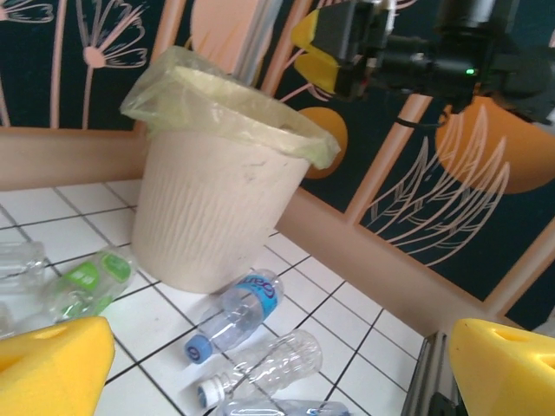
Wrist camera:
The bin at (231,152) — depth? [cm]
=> 43.5 cm.
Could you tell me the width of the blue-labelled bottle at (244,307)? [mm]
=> 66 mm.
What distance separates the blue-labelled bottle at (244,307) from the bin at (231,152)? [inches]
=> 8.4 in.
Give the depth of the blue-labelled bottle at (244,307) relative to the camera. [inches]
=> 18.9 in.
